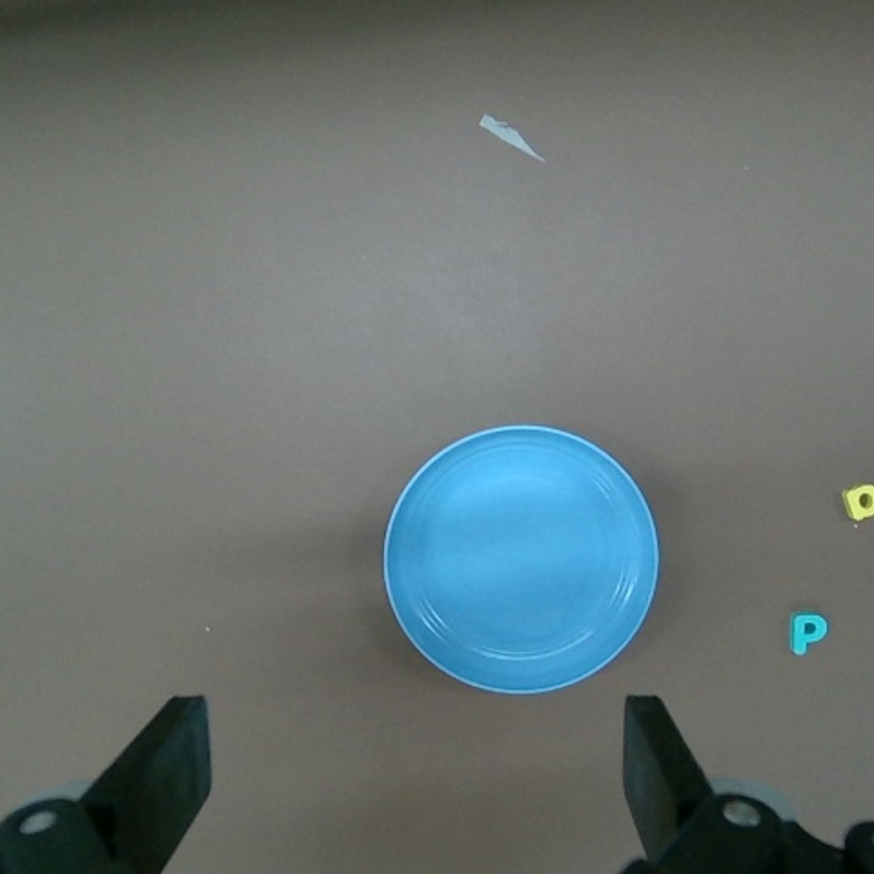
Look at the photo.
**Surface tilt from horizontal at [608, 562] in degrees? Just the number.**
12

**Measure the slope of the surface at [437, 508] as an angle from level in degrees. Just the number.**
16

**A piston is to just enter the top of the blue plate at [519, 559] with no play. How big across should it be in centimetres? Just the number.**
18

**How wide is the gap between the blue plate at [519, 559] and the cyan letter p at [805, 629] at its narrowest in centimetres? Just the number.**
11

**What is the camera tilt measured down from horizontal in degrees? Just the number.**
86

